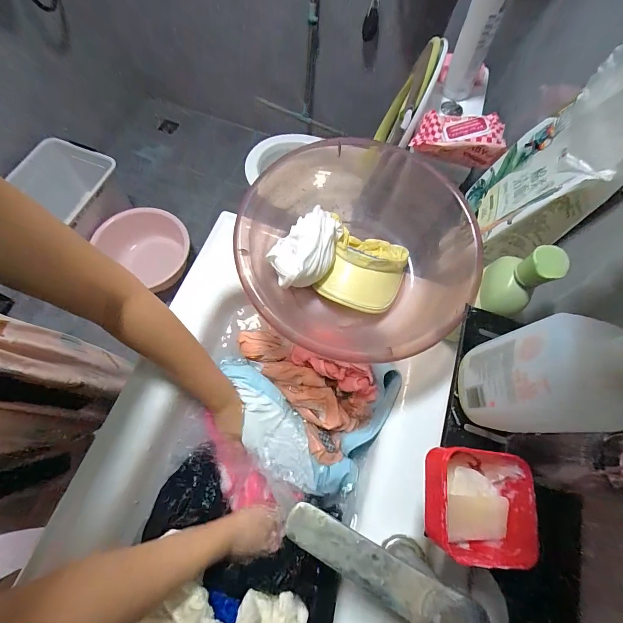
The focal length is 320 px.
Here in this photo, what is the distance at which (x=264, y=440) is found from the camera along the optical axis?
0.496 meters

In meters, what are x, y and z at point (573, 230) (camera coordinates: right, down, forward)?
(0.336, -0.104, 0.405)

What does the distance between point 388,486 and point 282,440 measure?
0.217 m

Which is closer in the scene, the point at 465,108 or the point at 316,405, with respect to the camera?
the point at 316,405

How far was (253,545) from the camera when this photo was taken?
42.8 cm

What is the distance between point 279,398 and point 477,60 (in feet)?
2.797

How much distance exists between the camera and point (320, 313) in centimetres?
52.6

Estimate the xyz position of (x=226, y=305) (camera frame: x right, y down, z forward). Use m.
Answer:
(-0.149, -0.010, 0.554)

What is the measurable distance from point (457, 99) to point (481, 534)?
93.5 centimetres

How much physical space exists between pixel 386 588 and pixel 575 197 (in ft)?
1.586

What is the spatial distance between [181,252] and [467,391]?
135.1 cm

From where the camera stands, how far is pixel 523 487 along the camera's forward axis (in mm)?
289

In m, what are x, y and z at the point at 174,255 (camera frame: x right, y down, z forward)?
(-0.609, -0.247, 1.401)

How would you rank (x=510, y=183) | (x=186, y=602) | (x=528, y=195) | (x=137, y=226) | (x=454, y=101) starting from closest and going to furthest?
1. (x=186, y=602)
2. (x=528, y=195)
3. (x=510, y=183)
4. (x=454, y=101)
5. (x=137, y=226)

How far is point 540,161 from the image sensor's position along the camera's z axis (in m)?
0.451

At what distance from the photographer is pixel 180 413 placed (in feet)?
1.612

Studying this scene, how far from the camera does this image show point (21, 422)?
0.437 m

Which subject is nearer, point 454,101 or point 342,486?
point 342,486

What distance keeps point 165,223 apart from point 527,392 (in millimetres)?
1408

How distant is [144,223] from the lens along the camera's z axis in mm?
1316

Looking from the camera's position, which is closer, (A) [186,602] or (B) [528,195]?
(A) [186,602]

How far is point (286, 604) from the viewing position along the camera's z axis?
410 mm

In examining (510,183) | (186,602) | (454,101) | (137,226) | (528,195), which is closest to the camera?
(186,602)
